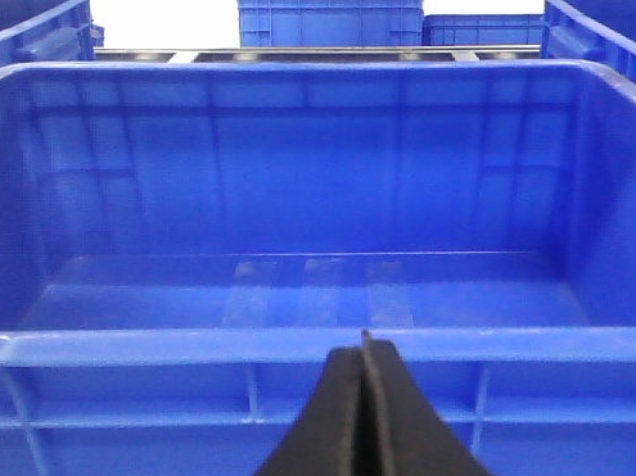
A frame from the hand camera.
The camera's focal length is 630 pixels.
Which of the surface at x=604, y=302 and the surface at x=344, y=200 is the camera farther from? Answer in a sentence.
That's the surface at x=344, y=200.
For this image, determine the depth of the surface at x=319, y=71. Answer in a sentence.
I'd estimate 17.7 inches.
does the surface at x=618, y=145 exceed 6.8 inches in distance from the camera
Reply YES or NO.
YES
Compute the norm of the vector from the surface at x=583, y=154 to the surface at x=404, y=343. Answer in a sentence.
They're about 12.8 inches apart.
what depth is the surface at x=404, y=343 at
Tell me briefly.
Close to 7.2 inches.
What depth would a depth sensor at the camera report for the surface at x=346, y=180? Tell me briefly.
Approximately 19.4 inches.
